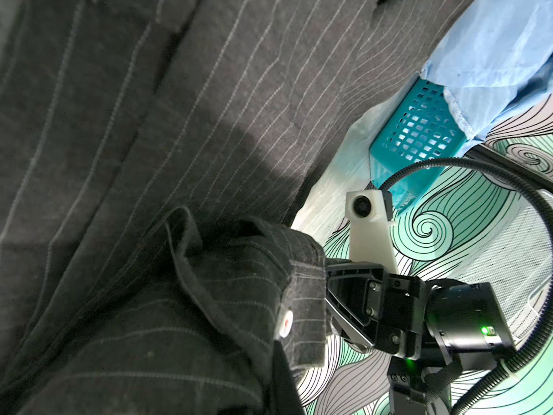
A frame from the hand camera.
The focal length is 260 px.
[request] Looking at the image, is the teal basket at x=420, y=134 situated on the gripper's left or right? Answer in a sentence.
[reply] Relative to my fingers, the teal basket at x=420, y=134 is on my right.
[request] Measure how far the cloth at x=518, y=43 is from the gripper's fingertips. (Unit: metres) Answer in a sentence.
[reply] Distance from the claw tips to the cloth at x=518, y=43 is estimated at 0.389 m.
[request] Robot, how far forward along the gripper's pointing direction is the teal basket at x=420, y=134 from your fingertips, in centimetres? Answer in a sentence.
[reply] Projected onto the approach axis, the distance from the fingertips to the teal basket at x=420, y=134 comes to 32.5 cm.
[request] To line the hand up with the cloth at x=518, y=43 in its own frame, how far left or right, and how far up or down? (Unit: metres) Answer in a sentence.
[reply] Move the gripper 0.279 m to the right and 0.106 m up.
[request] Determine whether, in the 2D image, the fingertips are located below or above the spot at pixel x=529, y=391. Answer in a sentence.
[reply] The fingertips appear above the spot at pixel x=529, y=391 in the 2D image.
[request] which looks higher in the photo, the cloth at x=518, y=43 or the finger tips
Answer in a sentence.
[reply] In the photo, the cloth at x=518, y=43 appears higher than the finger tips.
